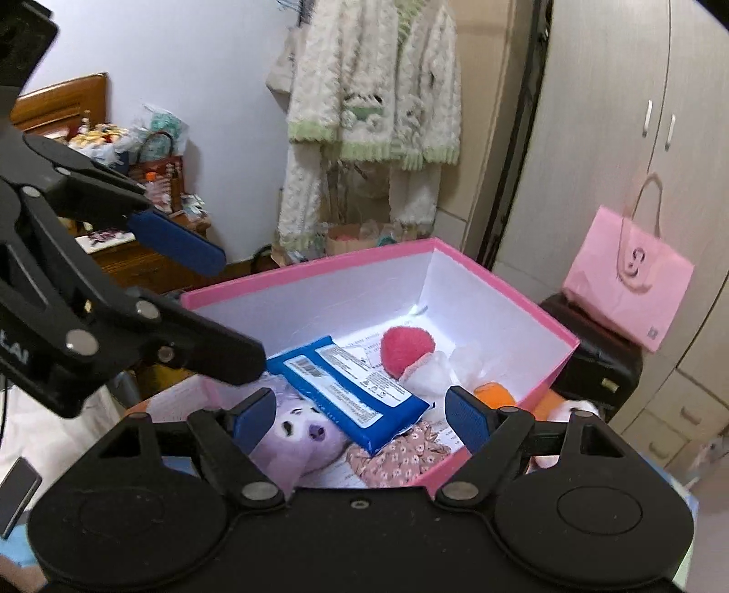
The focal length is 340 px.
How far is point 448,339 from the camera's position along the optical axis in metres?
0.395

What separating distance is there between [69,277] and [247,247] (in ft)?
4.980

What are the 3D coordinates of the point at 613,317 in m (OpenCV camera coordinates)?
(0.614, -0.002, 0.652)

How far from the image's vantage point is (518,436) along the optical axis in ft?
0.263

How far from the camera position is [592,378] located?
0.678m

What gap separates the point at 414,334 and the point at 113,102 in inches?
49.66

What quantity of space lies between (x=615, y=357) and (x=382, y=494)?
2.782ft

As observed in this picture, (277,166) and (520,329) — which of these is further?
(277,166)

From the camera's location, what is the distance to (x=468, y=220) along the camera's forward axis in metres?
1.115

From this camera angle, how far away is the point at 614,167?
2.047 feet

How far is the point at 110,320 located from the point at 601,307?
88.6cm

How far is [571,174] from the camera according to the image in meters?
0.721

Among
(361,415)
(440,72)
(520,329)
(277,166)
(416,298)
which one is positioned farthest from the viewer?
(277,166)

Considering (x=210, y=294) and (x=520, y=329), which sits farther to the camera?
(x=520, y=329)

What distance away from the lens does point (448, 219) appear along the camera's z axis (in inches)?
45.98

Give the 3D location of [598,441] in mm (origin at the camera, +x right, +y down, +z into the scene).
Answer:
(64, 33, 70)

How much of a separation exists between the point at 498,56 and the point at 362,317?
99.7 cm

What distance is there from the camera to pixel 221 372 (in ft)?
0.321

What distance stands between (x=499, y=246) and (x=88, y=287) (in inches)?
42.31

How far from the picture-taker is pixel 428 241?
1.210 feet

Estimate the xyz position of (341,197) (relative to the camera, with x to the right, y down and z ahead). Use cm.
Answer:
(-8.2, -53.1, 142.9)

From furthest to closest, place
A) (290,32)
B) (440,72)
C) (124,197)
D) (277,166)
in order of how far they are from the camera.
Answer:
(277,166)
(290,32)
(440,72)
(124,197)

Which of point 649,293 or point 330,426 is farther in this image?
point 649,293
